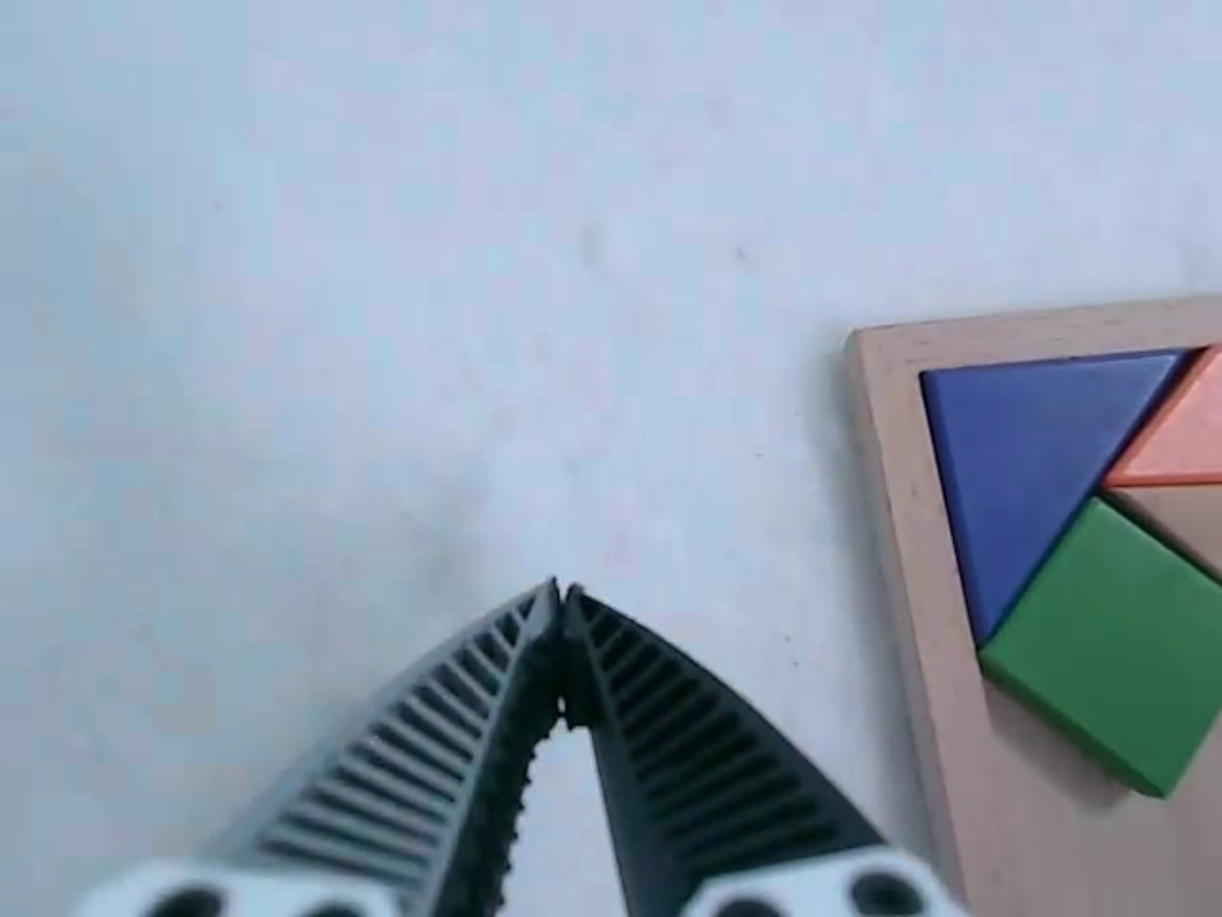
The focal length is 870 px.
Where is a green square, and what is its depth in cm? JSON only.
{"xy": [1110, 644], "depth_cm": 14.1}
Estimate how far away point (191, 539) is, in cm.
14.8
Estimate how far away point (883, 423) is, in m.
0.148
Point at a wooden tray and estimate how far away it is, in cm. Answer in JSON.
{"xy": [1037, 835], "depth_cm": 14.1}
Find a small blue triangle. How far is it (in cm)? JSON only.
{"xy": [1028, 434], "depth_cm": 14.8}
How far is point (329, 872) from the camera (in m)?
0.082
